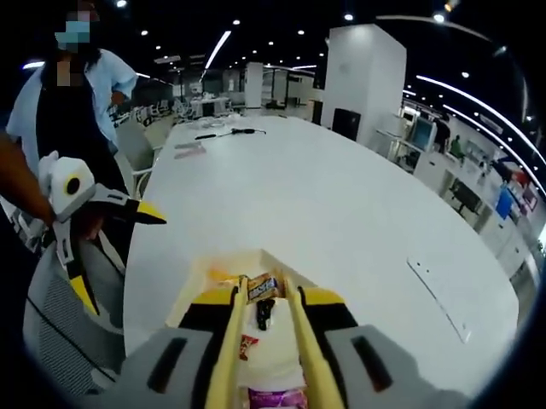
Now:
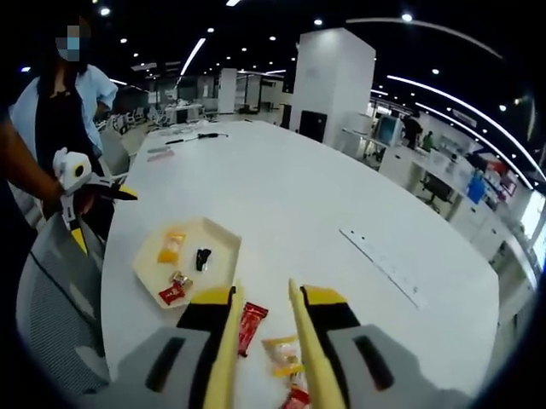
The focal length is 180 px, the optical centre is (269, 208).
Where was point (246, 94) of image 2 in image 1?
[272, 88]
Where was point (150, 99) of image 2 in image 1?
[175, 92]
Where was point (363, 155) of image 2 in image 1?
[397, 158]
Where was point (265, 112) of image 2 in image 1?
[292, 107]
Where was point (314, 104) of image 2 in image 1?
[347, 102]
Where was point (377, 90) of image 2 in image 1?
[407, 90]
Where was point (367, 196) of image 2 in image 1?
[422, 215]
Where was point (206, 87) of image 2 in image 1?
[231, 81]
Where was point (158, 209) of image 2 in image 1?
[192, 226]
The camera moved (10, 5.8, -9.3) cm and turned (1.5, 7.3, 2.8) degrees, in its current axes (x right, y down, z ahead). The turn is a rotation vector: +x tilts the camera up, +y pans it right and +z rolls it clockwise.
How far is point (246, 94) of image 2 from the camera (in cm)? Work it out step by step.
Match in image 1: (272, 88)
Lens distortion: too large to triangulate
Estimated depth ≈ 588.6 cm
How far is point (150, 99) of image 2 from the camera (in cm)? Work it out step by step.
Match in image 1: (175, 92)
Lens distortion: too large to triangulate
Estimated depth ≈ 464.5 cm
